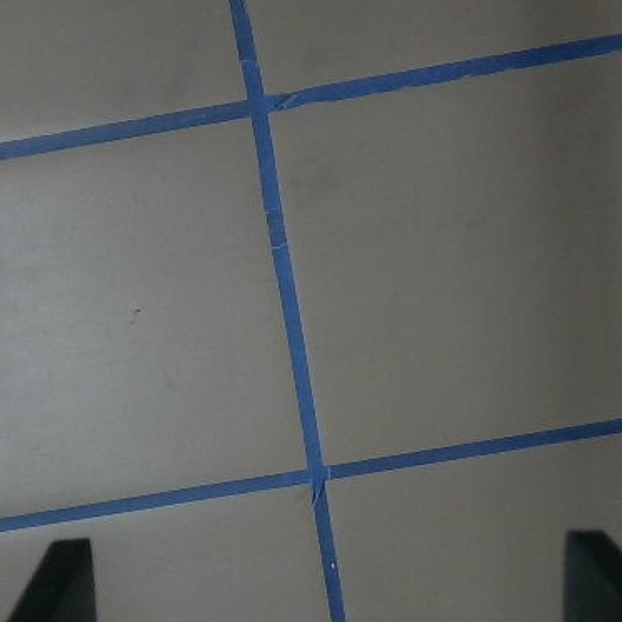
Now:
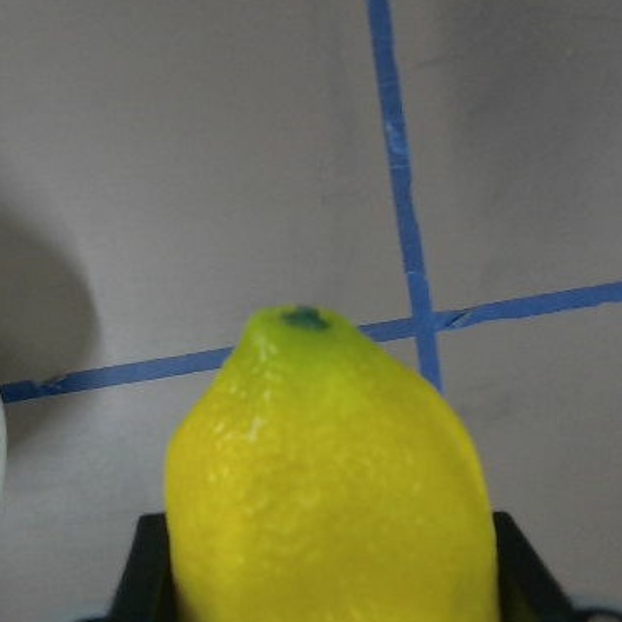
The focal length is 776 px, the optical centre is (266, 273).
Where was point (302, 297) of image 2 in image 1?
[158, 83]
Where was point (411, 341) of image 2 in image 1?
[247, 120]
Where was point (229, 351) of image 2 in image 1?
[99, 128]
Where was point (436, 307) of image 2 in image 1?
[266, 91]
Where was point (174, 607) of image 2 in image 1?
on the gripper
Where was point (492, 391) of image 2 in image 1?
[318, 164]
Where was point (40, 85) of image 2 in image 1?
out of view
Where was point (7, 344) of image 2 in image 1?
out of view
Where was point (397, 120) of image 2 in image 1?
out of view
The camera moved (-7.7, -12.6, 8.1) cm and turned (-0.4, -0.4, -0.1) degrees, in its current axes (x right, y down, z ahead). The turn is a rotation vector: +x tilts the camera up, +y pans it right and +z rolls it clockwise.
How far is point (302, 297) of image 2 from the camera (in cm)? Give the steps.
Match in image 1: (158, 83)
Lens distortion: small
Corrected for the turn = (158, 83) rotated by (0.4, 0.4, 0.1) degrees = (164, 77)
Disparity in y = 77 - 297 = -220 px
Pixels from centre = 77 - 273 = -196 px
Depth = (focal length * move down - pixels from centre * move ahead) / disparity = (776 * (-12.6) - (-196) * 8.1) / (-220) = (-9777.6 - (-1587.6)) / (-220) = -8190 / (-220) = 37.2 cm
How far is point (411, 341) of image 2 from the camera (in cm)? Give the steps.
Match in image 1: (247, 120)
Lens distortion: small
Corrected for the turn = (247, 120) rotated by (0.4, 0.4, 0.1) degrees = (253, 114)
Disparity in y = 114 - 341 = -227 px
Pixels from centre = 114 - 273 = -159 px
Depth = (focal length * move down - pixels from centre * move ahead) / disparity = (776 * (-12.6) - (-159) * 8.1) / (-227) = (-9777.6 - (-1287.9)) / (-227) = -8489.7 / (-227) = 37.4 cm
